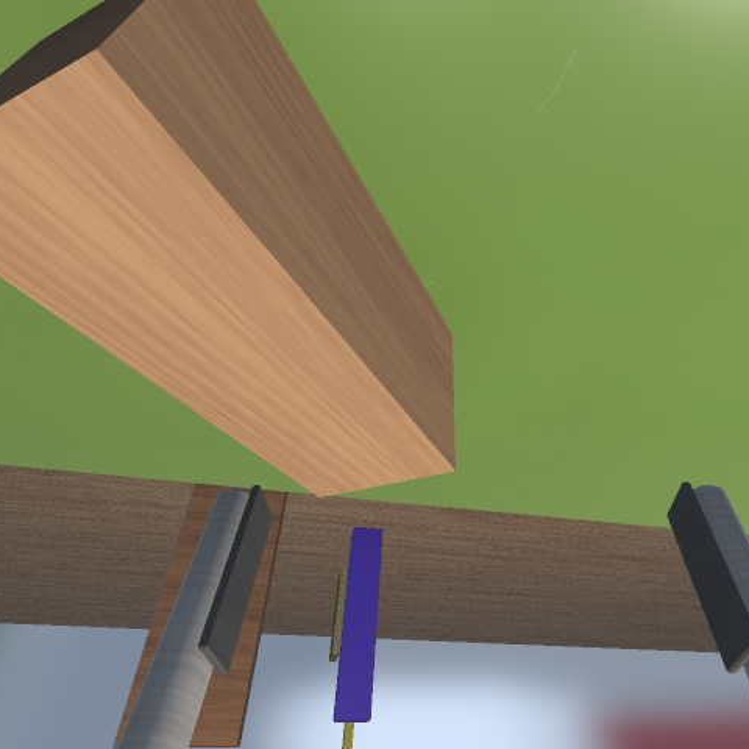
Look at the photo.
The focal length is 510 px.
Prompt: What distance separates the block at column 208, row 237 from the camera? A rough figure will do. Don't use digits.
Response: eighty millimetres

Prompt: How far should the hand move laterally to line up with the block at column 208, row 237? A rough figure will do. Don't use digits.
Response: left forty-three millimetres

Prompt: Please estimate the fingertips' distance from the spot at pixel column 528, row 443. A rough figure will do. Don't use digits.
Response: one hundred seventeen millimetres

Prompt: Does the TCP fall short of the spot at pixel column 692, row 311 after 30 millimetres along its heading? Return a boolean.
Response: true

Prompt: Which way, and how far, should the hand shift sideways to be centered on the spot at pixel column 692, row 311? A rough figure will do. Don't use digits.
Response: right seventy-six millimetres

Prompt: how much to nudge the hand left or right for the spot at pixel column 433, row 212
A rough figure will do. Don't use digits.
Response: left nine millimetres

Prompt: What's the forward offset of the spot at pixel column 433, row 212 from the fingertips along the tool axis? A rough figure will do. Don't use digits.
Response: fifty-nine millimetres

